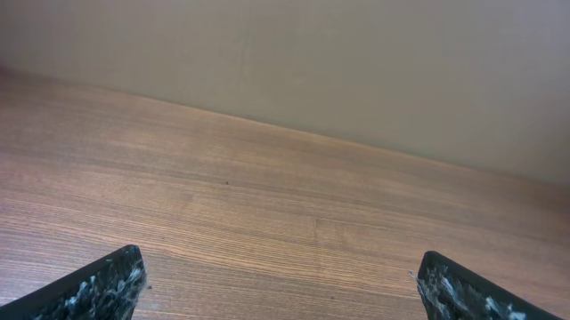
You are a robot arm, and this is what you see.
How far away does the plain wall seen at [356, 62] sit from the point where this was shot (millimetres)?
573 mm

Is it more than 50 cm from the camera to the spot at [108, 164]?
no

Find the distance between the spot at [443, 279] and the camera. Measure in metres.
0.083 m

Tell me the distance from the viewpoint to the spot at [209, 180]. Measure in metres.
0.410 m

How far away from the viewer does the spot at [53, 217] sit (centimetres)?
29.5 cm

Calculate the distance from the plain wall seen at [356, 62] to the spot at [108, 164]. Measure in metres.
0.468 m

